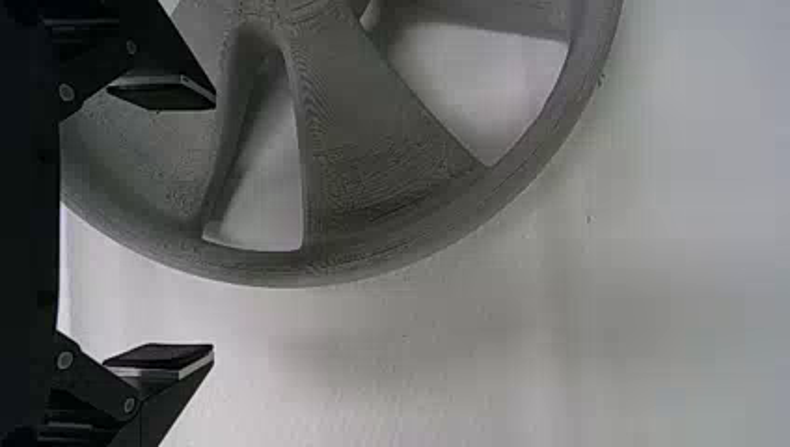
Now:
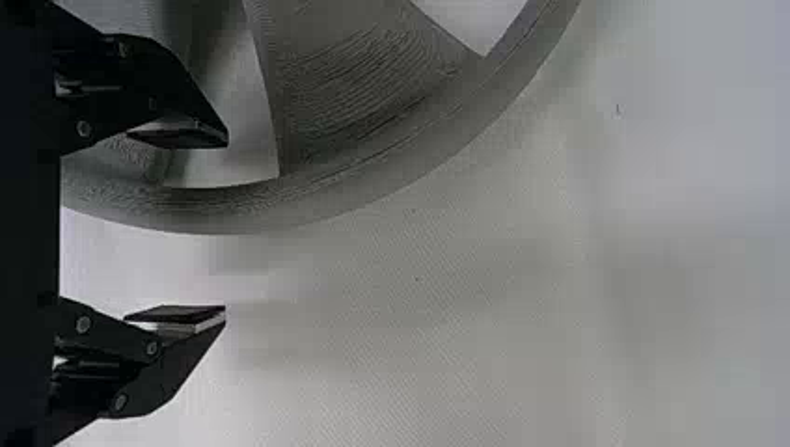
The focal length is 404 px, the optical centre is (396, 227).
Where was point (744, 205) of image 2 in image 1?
[678, 314]
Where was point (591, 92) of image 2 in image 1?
[570, 201]
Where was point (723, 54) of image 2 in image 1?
[681, 188]
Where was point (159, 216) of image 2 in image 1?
[209, 268]
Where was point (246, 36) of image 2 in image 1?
[292, 108]
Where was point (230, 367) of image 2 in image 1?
[241, 383]
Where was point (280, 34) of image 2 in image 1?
[322, 120]
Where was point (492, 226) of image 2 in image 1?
[473, 300]
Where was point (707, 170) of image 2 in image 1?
[653, 281]
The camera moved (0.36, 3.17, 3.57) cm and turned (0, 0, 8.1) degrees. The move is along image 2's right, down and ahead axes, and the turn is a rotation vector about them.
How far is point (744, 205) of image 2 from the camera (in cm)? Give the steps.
Match in image 1: (678, 314)
Lens distortion: small
Corrected for the turn = (678, 314) rotated by (0, 0, -8.1) degrees = (687, 273)
Shift in y = 273 - 205 = 68 px
Pixels from centre = 273 - 227 = 46 px
Depth = (focal length * move down - pixels from centre * move ahead) / shift = (404 * 3.17 - 46 * 3.57) / 68 = (1280.68 - 164.22) / 68 = 1116.46 / 68 = 16.4 cm
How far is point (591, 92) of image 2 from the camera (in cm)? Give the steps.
Match in image 1: (570, 201)
Lens distortion: small
Corrected for the turn = (570, 201) rotated by (0, 0, -8.1) degrees = (565, 177)
Shift in y = 177 - 92 = 85 px
Pixels from centre = 177 - 227 = -50 px
Depth = (focal length * move down - pixels from centre * move ahead) / shift = (404 * 3.17 - (-50) * 3.57) / 85 = (1280.68 - (-178.5)) / 85 = 1459.18 / 85 = 17.2 cm
